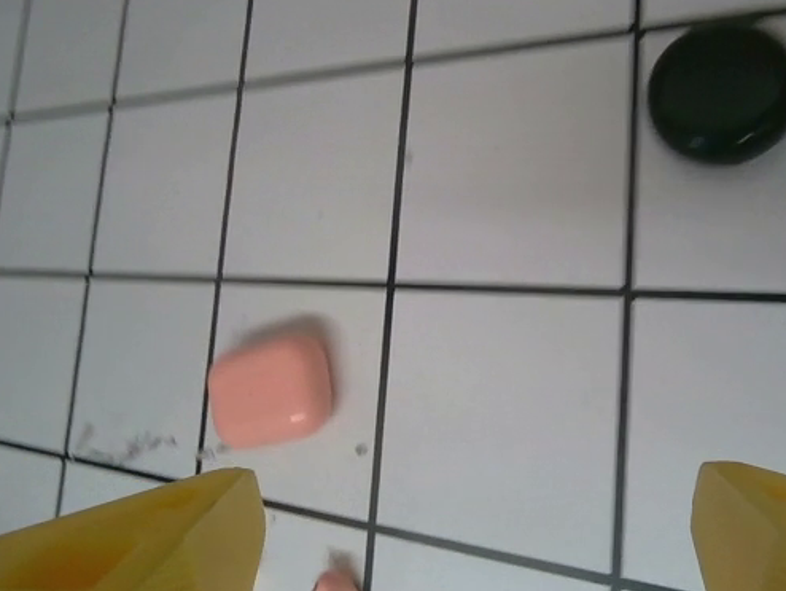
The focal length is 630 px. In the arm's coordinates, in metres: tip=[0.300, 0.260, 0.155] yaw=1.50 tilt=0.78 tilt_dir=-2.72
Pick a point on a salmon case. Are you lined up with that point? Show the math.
Salmon case: at (271, 387)
Going straight down, the gripper lands at: (648, 436)
Offset right in the picture ~ -0.153 m
Offset up in the picture ~ 0.020 m
Picture right, in the arm's axes = (cos(yaw), sin(yaw)) = (cos(1.50), sin(1.50)) = (0.071, 0.997)
Picture up, in the arm's axes = (-sin(yaw), cos(yaw)) = (-0.997, 0.071)
Move = offset right * picture right + offset up * picture up = -0.153 * (0.071, 0.997) + 0.020 * (-0.997, 0.071) = (-0.031, -0.151) m
New position = tip + move = (0.300, 0.260) + (-0.031, -0.151) = (0.269, 0.109) m
Distance to move = sqrt((-0.031)**2 + (-0.151)**2) = 0.154 m
Lined up (within 0.02 m)? 0.154 >= 0.02, so no
